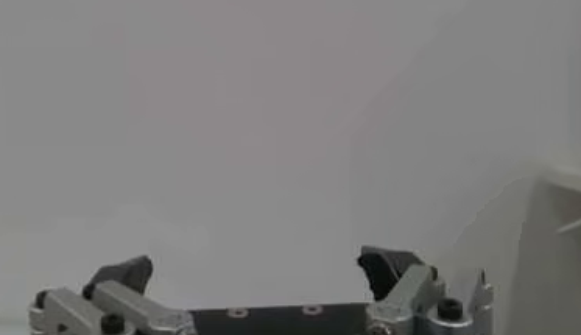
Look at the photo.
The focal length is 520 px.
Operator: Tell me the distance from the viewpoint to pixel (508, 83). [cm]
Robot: 62.1
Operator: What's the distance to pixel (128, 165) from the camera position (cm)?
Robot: 60.1
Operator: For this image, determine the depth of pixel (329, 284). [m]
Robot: 0.642
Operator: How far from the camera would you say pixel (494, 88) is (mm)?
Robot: 621
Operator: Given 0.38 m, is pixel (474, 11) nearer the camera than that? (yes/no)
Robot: no
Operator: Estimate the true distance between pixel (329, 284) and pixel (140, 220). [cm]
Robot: 24.3
